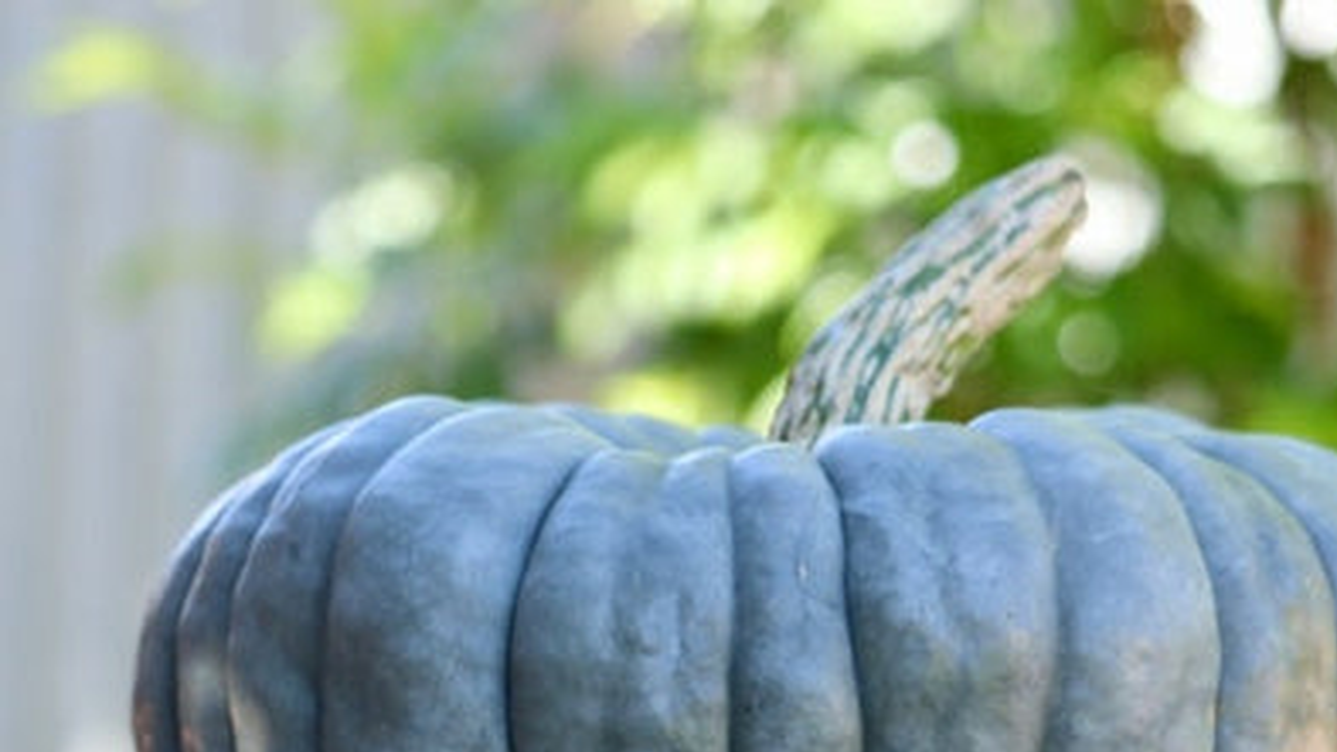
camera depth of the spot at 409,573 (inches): 42.5
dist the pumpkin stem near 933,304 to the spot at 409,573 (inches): 7.8
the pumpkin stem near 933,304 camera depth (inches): 47.7
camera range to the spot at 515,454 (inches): 43.7
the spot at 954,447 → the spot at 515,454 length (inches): 4.2
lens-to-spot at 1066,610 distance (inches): 42.2
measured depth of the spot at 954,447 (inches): 43.2
